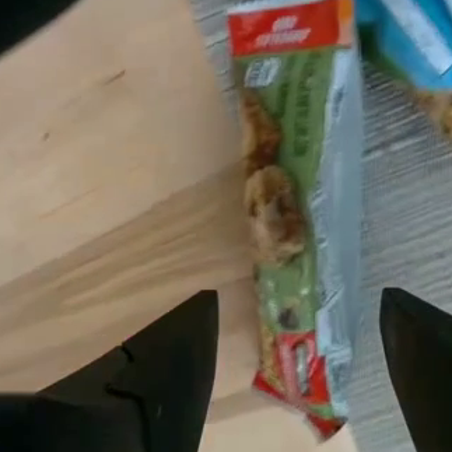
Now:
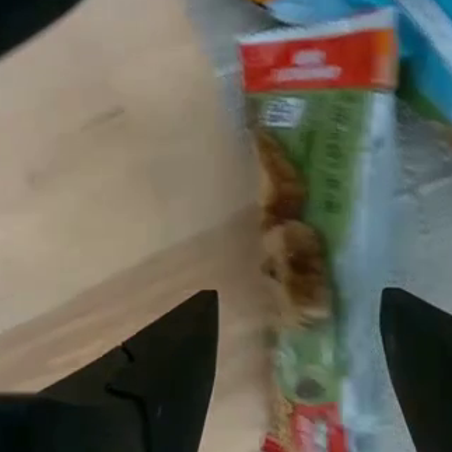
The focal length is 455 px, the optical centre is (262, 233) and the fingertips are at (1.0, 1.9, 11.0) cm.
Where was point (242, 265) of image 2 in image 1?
[231, 211]
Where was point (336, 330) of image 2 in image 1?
[311, 266]
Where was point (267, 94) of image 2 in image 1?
[250, 57]
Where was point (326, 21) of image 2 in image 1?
out of view
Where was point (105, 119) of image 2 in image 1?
[111, 81]
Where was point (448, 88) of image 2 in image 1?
[406, 50]
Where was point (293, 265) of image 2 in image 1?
[271, 206]
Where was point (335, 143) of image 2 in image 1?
[304, 96]
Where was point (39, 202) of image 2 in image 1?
[53, 156]
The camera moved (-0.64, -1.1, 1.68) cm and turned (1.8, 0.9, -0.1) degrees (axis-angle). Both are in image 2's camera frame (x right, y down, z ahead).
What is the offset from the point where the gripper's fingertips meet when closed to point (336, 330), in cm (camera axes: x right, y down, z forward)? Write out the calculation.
Same point in image 1: (311, 266)
Lens distortion: small
With the camera's turn undone = (311, 266) rotated by (-1.8, -0.9, 0.1) degrees = (304, 280)
Shift in y = 280 − 330 = -50 px
Pixels from centre = 280 − 233 = 47 px
Depth = (focal length × move down − pixels from centre × move ahead) / shift = (455 × (-1.1) − 47 × 1.68) / (-50) = (-500.5 − 78.96) / (-50) = -579.46 / (-50) = 11.6 cm
Right of the camera = (x − centre x) × depth / focal length = (336 − 262) × 11.6 / 455 = 1.9 cm
Down from the camera = (y − centre y) × depth / focal length = (330 − 233) × 11.6 / 455 = 2.5 cm
From the fingertips = (right, down, depth) − fingertips = (1.9, 2.5, 11.6) − (1.0, 1.9, 11.0) = (0.9, 0.6, 0.6) cm
Is that point where the fingertips would close? yes
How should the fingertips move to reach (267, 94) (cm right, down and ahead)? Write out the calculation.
Same point in image 1: (250, 57)
Lens distortion: small
With the camera's turn undone = (250, 57) rotated by (-1.8, -0.9, 0.1) degrees = (243, 73)
Shift in x = 243 − 267 = -24 px
Pixels from centre = 243 − 262 = -19 px
Depth = (focal length × move right − pixels from centre × move ahead) / shift = (455 × (-0.64) − (-19) × 1.68) / (-24) = (-291.2 − (-31.92)) / (-24) = -259.28 / (-24) = 10.8 cm
Right of the camera = (x − centre x) × depth / focal length = (267 − 262) × 10.8 / 455 = 0.1 cm
Down from the camera = (y − centre y) × depth / focal length = (94 − 233) × 10.8 / 455 = -3.3 cm
From the fingertips = (right, down, depth) − fingertips = (0.1, -3.3, 10.8) − (1.0, 1.9, 11.0) = (-0.9, -5.2, -0.2) cm
Is that point where the fingertips would close? no
